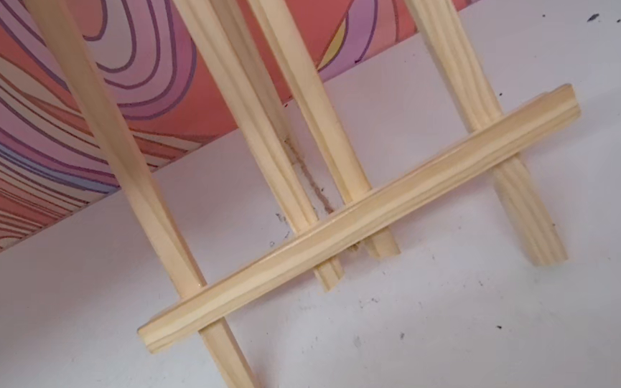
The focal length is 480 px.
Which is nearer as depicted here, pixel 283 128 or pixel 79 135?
pixel 283 128

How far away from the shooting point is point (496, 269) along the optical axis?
29.8cm

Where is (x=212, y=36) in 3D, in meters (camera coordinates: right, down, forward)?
(-0.046, -0.066, 0.222)

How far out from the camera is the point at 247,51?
0.24 meters

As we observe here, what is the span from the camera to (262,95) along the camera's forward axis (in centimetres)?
24.2

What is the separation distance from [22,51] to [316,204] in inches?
15.20

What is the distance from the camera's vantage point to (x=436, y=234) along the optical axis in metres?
0.33

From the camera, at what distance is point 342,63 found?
1.763 feet

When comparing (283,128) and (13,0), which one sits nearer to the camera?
(283,128)

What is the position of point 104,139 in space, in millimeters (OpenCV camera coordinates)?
(-104, -25, 232)

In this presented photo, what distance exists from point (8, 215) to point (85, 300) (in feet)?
0.76

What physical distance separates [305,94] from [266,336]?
0.16 m

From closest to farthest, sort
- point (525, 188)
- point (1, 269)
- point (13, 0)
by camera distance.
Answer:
point (525, 188), point (13, 0), point (1, 269)

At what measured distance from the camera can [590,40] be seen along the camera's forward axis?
1.319 feet

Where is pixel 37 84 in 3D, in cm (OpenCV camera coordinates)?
(-29.2, -10.9, 48.9)

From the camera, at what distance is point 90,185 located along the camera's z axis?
56.3 cm

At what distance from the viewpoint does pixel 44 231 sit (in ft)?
1.76

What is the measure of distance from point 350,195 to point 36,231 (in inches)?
19.81

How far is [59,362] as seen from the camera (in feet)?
1.24

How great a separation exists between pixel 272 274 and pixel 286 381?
90 millimetres

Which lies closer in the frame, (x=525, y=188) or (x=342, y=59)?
(x=525, y=188)

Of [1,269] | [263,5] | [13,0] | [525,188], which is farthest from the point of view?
[1,269]

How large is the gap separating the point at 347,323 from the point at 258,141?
0.13 meters
